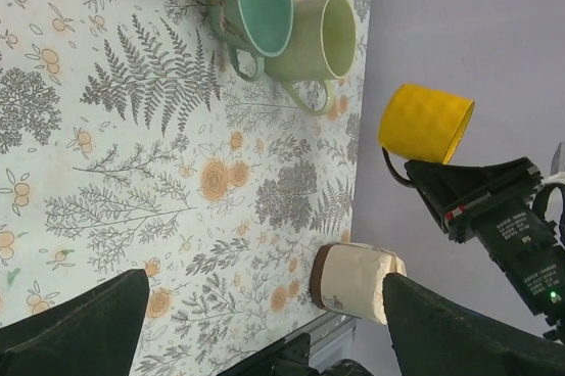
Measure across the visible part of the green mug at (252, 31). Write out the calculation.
Physical span ≈ 8.0 cm
Edge pixels: (213, 31), (291, 31)
Apparent span = 291 - 213 = 78 px
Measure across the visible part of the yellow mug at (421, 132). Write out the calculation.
Physical span ≈ 7.8 cm
Edge pixels: (414, 158), (434, 90)
Apparent span = √((434 - 414)² + (158 - 90)²) = 71 px
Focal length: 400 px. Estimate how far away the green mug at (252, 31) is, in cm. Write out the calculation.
Distance = focal length × physical span / apparent span = 400 × 8.0 / 78 = 41.0 cm
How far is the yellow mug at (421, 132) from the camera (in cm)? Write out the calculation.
Distance = focal length × physical span / apparent span = 400 × 7.8 / 71 = 43.9 cm
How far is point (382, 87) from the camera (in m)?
0.72
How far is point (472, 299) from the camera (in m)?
0.68
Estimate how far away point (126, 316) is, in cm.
12.7
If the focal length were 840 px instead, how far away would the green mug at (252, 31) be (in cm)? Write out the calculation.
Distance = focal length × physical span / apparent span = 840 × 8.0 / 78 = 86.2 cm
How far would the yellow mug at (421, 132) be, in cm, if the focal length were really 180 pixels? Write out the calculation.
Distance = focal length × physical span / apparent span = 180 × 7.8 / 71 = 19.8 cm
